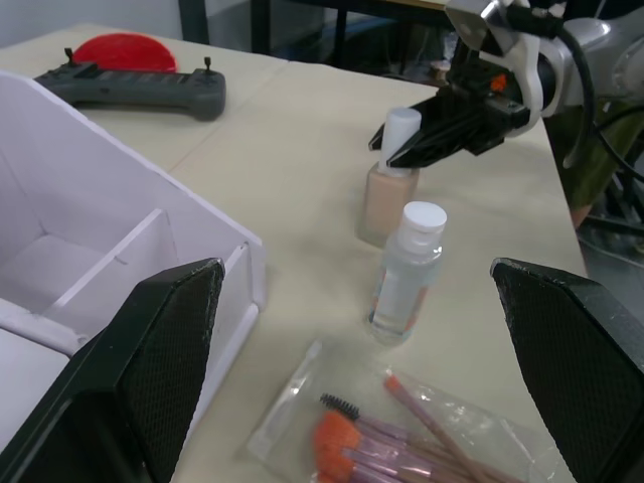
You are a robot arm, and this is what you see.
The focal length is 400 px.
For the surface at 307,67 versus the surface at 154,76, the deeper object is the surface at 307,67.
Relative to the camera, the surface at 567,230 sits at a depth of 14 in.
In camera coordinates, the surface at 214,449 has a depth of 8 in.
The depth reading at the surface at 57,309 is 7 in.
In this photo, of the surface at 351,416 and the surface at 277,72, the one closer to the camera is the surface at 351,416.
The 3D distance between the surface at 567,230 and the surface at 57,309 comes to 16 in.
